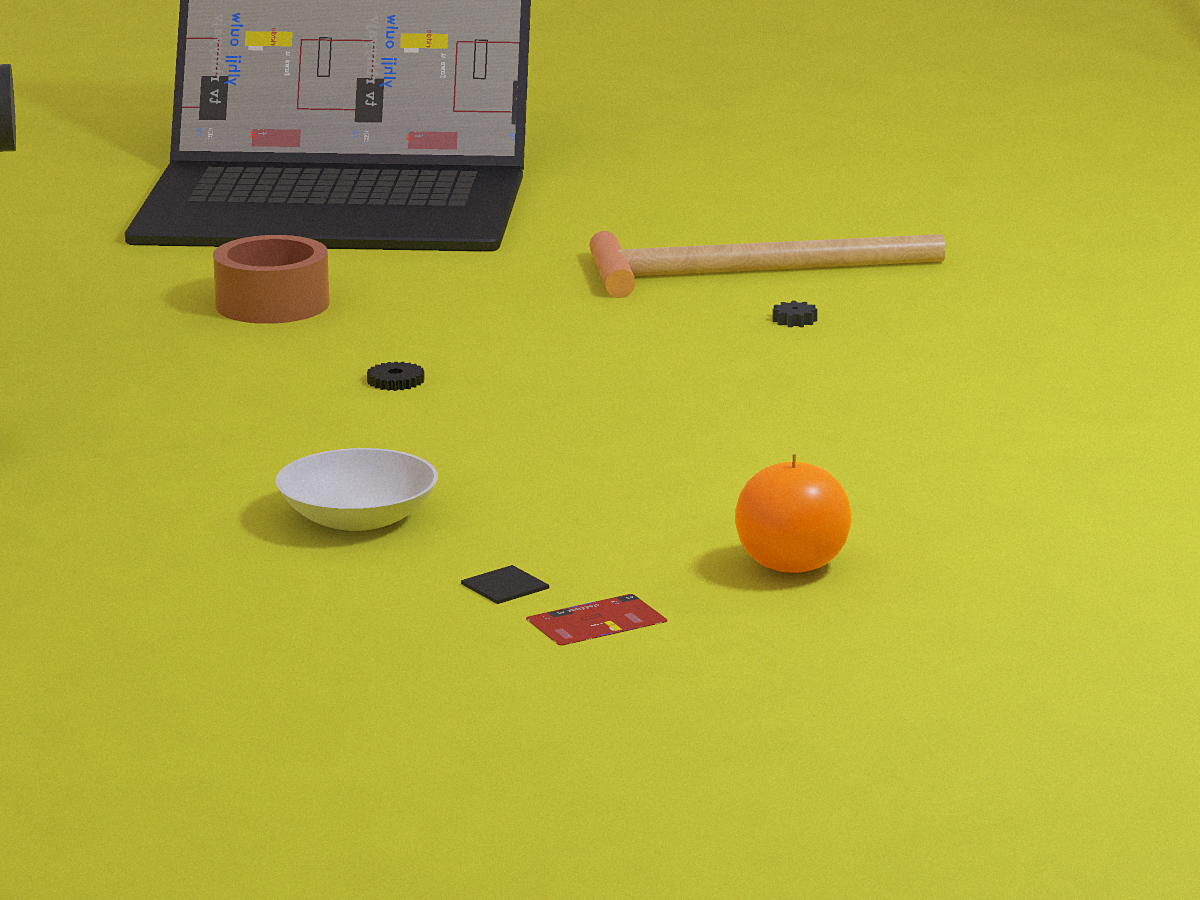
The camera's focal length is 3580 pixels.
The laptop located at x=344, y=124 and the gear located at x=794, y=314 are 0.63 meters apart.
The straight-line distance between the spot at x=208, y=357 and the spot at x=456, y=21 is 0.64 meters.
Measured point to point, the spot at x=642, y=606 and the spot at x=558, y=833 are 0.35 meters apart.
Measured from the camera, the farther of the spot at x=208, y=357 and the laptop located at x=344, y=124 is the laptop located at x=344, y=124.
